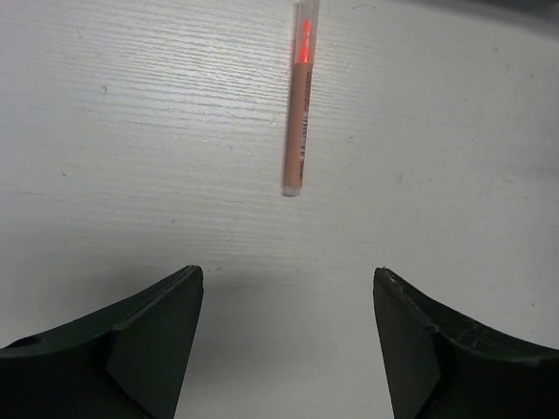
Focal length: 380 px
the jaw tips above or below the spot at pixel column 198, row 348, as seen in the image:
above
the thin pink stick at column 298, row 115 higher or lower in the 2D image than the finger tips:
higher
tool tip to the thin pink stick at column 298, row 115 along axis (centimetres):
12.4
